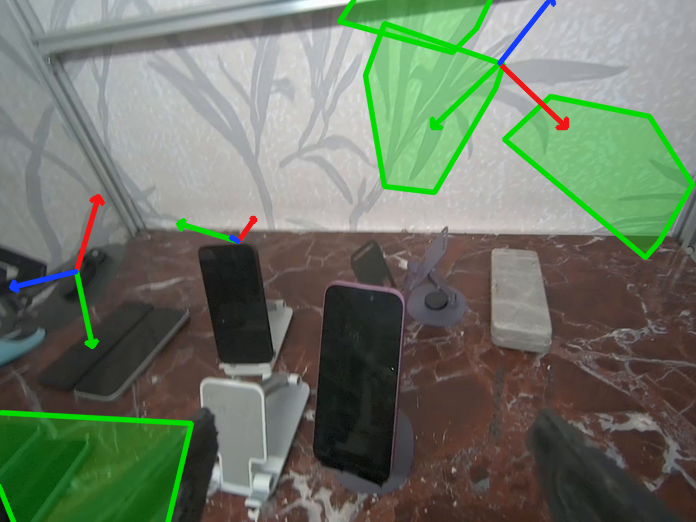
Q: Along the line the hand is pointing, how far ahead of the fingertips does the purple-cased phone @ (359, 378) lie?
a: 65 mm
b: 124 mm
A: b
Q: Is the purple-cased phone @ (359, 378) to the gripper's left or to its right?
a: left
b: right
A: a
